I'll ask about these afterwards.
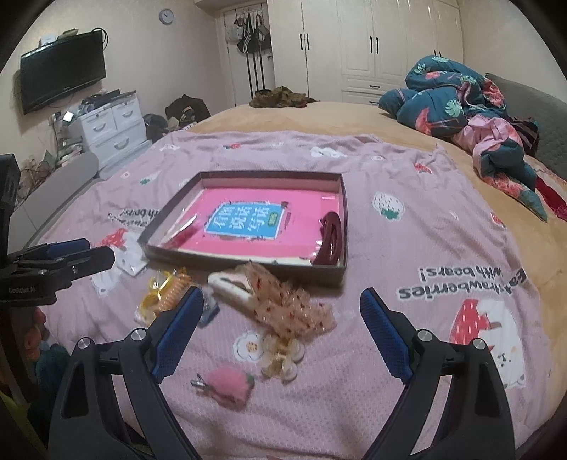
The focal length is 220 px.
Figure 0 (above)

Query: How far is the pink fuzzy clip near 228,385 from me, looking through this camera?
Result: about 144 millimetres
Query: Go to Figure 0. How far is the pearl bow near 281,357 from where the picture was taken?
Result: about 170 millimetres
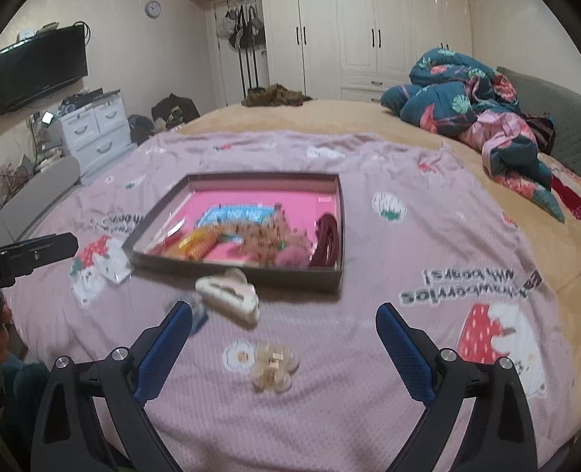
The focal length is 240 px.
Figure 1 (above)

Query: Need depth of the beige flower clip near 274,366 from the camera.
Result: about 171 millimetres
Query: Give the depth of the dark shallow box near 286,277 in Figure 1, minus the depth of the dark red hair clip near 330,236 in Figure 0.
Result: -39 millimetres
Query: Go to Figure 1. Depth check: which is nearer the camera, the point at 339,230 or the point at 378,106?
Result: the point at 339,230
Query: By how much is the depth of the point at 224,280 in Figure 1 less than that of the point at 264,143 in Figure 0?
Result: 373 millimetres
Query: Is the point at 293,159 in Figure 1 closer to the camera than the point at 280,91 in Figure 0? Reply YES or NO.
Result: YES
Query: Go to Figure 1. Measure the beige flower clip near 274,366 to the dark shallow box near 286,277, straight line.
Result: about 98 millimetres
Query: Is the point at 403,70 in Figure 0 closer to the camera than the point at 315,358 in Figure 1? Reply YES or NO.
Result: NO
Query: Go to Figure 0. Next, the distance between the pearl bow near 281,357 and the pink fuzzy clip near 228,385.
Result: about 54 millimetres
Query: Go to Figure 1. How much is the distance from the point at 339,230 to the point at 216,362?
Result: about 219 millimetres
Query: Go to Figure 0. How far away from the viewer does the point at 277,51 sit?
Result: about 1900 millimetres
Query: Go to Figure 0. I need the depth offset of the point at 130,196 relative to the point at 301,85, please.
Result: about -1696 millimetres
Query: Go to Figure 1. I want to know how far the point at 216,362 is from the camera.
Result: about 192 millimetres
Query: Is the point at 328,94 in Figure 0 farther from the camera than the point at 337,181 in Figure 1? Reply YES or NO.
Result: YES
